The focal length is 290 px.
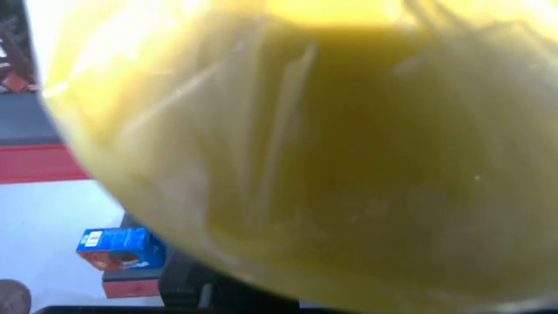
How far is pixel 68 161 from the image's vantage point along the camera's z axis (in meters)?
0.282

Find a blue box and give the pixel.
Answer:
(122, 247)
